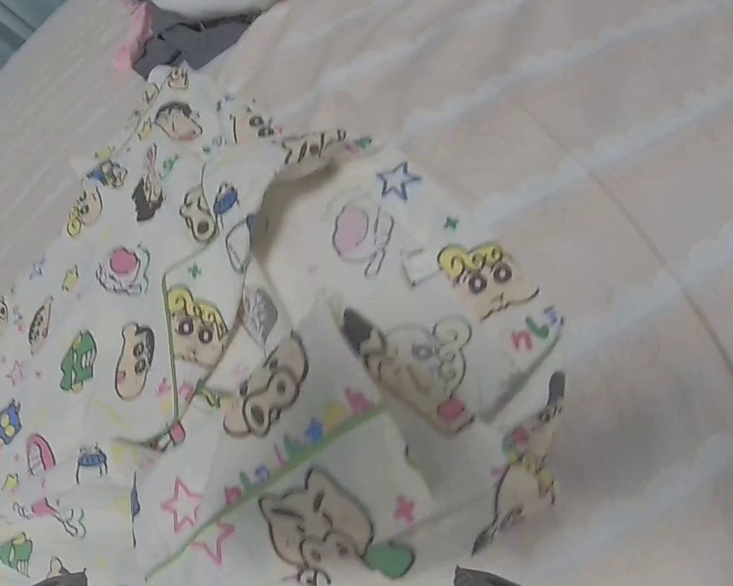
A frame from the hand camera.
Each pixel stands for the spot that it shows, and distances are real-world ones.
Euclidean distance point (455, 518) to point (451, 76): 26.2 centimetres
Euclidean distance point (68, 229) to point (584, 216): 37.5 centimetres
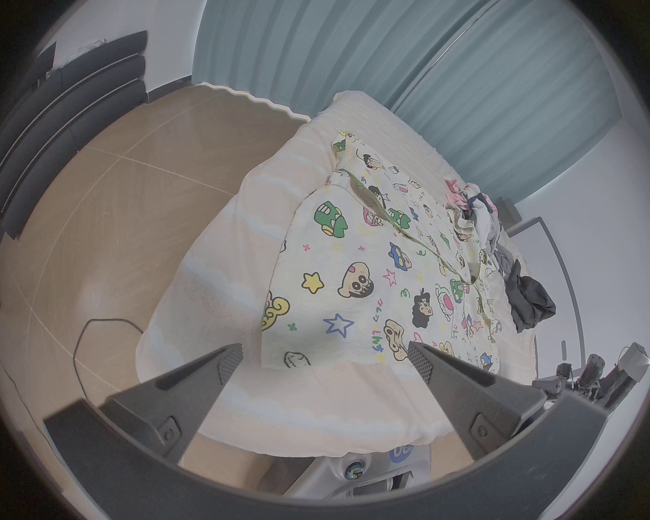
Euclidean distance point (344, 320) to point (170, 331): 16.2 centimetres
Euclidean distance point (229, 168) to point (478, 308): 102.8 centimetres
